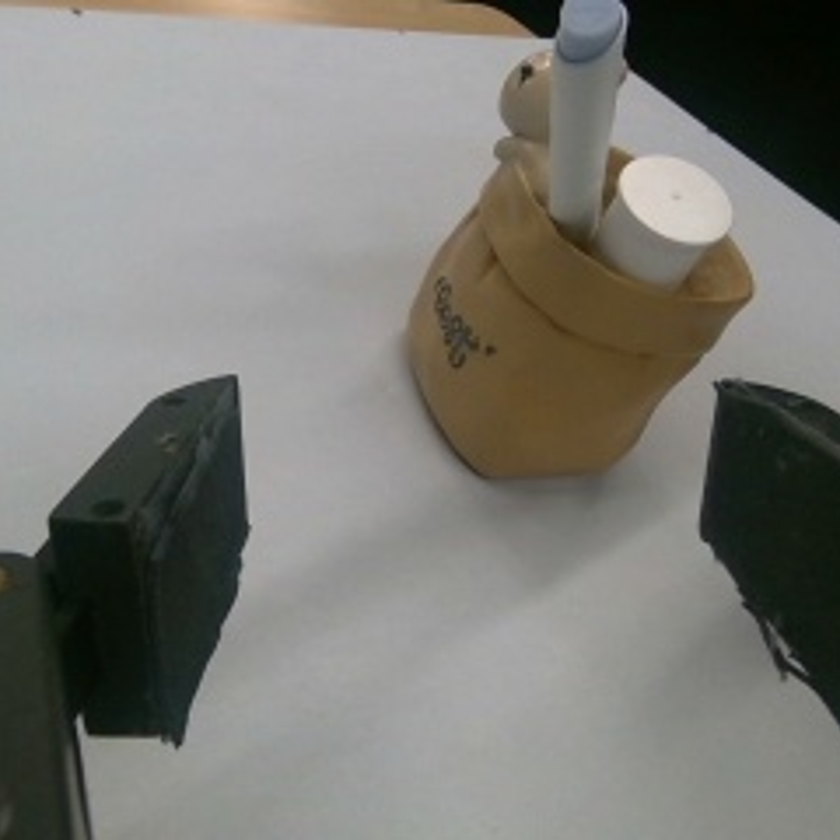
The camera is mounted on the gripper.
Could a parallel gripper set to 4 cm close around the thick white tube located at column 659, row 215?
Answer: yep
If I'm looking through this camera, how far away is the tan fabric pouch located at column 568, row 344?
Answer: 0.189 m
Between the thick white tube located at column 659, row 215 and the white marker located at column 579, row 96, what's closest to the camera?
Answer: the white marker
